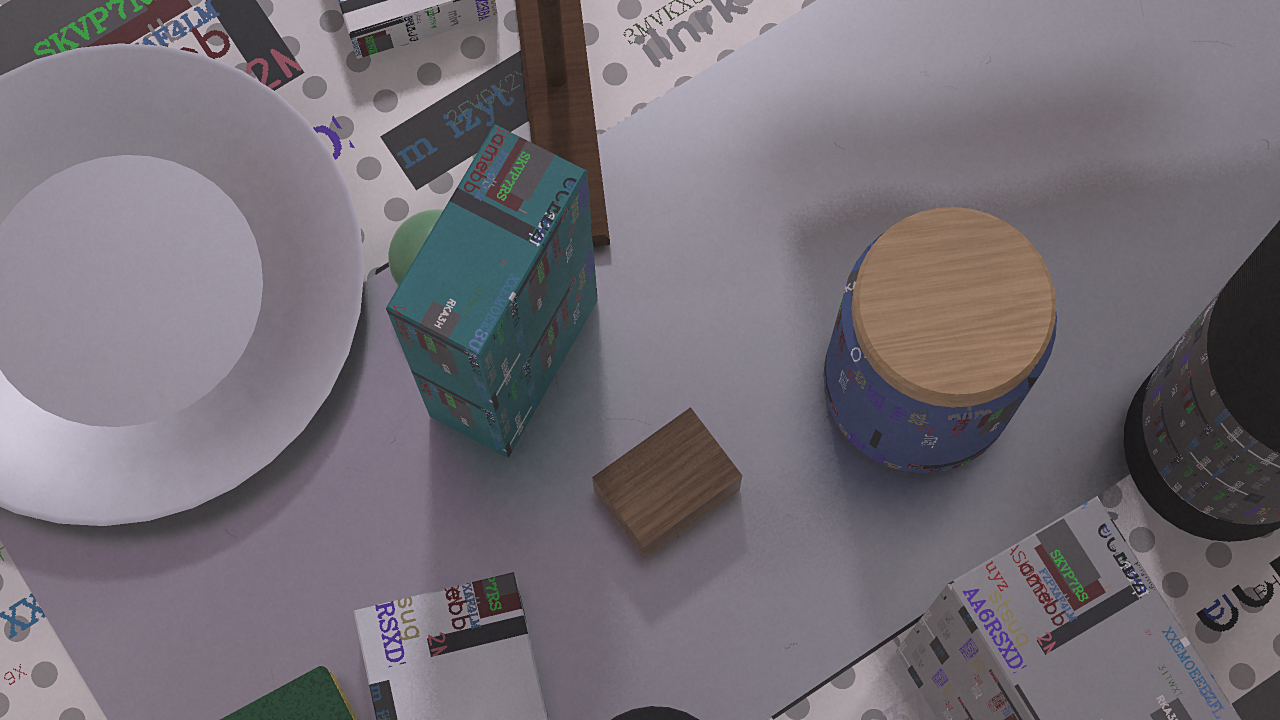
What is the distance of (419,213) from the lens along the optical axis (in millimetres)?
989

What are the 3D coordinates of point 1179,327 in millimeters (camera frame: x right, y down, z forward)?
(242, -15, 1009)

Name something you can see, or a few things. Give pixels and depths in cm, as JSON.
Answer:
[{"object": "box", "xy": [499, 290], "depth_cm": 83.4}, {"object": "block", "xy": [667, 482], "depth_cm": 96.1}]

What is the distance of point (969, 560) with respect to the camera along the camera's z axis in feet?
3.22

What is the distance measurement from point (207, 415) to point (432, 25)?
207 mm

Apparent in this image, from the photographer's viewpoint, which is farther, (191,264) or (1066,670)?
(191,264)

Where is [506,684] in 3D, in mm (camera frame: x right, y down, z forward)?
(-56, 136, 941)

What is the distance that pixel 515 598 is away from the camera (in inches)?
37.41

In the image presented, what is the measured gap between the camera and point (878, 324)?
879mm

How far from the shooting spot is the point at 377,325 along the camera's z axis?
3.317 feet

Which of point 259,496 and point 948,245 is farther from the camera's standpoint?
point 259,496

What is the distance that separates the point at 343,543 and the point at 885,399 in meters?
0.25

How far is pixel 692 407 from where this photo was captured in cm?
100.0

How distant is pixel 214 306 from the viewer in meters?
1.01

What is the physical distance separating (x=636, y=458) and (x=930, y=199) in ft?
0.61

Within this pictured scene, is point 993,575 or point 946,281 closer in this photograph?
point 993,575

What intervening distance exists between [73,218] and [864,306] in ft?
1.23

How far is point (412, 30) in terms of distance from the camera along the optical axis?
1.03 meters
